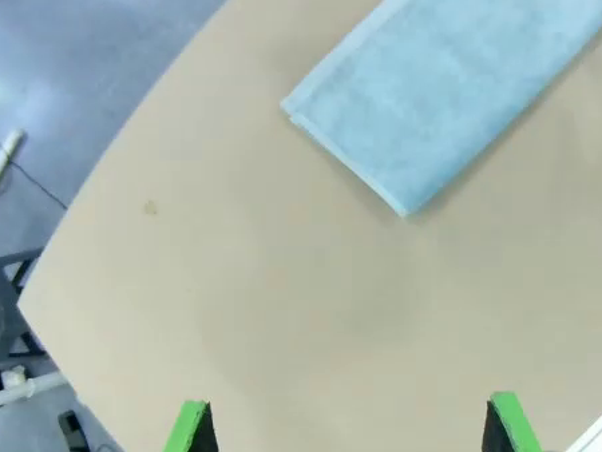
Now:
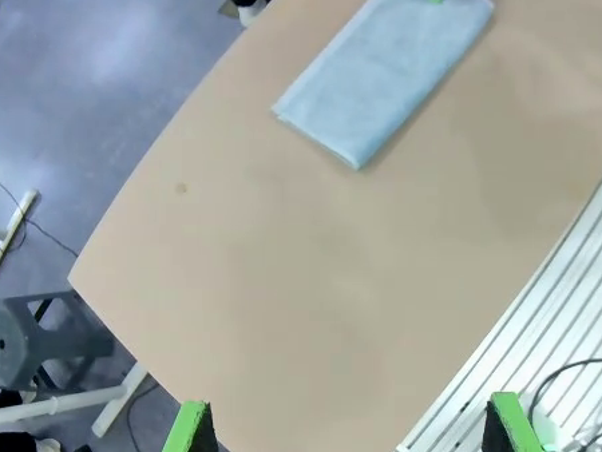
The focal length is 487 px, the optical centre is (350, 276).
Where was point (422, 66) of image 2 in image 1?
[514, 64]
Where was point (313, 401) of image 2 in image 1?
out of view
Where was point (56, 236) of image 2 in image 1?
[43, 183]
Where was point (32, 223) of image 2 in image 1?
[18, 167]
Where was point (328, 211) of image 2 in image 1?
[356, 275]
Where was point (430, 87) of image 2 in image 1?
[524, 101]
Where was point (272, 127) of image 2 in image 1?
[281, 133]
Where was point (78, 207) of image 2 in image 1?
[66, 152]
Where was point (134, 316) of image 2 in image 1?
[95, 371]
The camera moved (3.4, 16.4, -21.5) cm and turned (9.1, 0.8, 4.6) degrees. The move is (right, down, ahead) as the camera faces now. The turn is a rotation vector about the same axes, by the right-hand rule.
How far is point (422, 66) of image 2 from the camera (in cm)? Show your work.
In image 1: (514, 64)
Lens distortion: too large to triangulate
Depth ≈ 67.1 cm
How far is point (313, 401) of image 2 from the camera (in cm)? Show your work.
In image 1: out of view, so can't triangulate
Depth ≈ 65.8 cm
